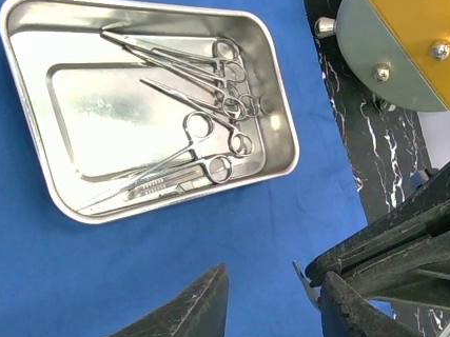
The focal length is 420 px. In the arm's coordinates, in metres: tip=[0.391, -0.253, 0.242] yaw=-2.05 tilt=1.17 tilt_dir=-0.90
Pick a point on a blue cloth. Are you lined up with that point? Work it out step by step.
Blue cloth: pixel (42, 284)
Going straight down, the gripper lands at: (72, 276)
Error right in the picture ≈ -0.020 m
Error up in the picture ≈ -0.006 m
Picture right, in the arm's axes = (cos(yaw), sin(yaw)) = (cos(-2.05), sin(-2.05)) = (-0.461, -0.887)
Picture up, in the arm's axes = (-sin(yaw), cos(yaw)) = (0.887, -0.461)
Move = error right * picture right + error up * picture up = -0.020 * (-0.461, -0.887) + (-0.006) * (0.887, -0.461) = (0.004, 0.021) m
Target = tip + move = (0.391, -0.253) + (0.004, 0.021) = (0.395, -0.232) m
Length of the move = sqrt(0.004^2 + 0.021^2) = 0.021 m
Lined up (within 0.02 m)? 0.021 >= 0.02, so no
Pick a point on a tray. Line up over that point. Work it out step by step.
Tray: pixel (100, 126)
Going straight down, the gripper lands at: (72, 276)
Error right in the picture ≈ 0.013 m
Error up in the picture ≈ 0.121 m
Picture right, in the arm's axes = (cos(yaw), sin(yaw)) = (cos(-2.05), sin(-2.05)) = (-0.461, -0.887)
Picture up, in the arm's axes = (-sin(yaw), cos(yaw)) = (0.887, -0.461)
Move = error right * picture right + error up * picture up = 0.013 * (-0.461, -0.887) + 0.121 * (0.887, -0.461) = (0.101, -0.067) m
Target = tip + move = (0.391, -0.253) + (0.101, -0.067) = (0.492, -0.320) m
Length of the move = sqrt(0.101^2 + (-0.067)^2) = 0.121 m
Lined up to begin with (within 0.02 m)? 0.121 >= 0.02, so no
